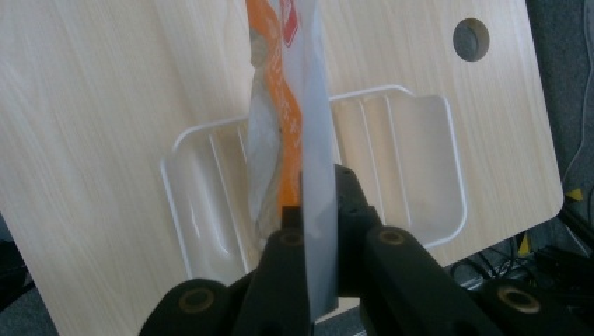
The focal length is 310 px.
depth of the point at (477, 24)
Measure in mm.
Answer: 355 mm
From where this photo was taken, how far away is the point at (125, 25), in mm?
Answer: 283 mm
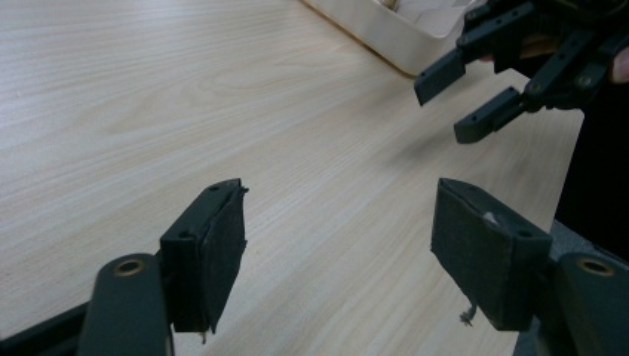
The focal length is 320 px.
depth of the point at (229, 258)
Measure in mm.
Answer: 86 mm
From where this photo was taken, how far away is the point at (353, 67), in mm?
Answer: 340 mm
